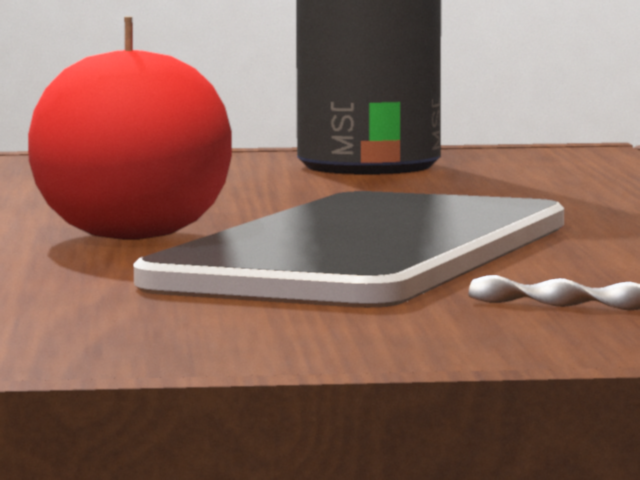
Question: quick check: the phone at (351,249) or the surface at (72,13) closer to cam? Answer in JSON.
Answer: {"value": "phone at (351,249)"}

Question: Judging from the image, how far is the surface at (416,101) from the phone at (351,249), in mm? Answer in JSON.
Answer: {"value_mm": 233}

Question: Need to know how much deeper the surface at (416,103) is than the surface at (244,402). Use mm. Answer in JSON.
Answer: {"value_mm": 362}

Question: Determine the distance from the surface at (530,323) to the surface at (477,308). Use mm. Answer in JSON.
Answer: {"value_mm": 24}

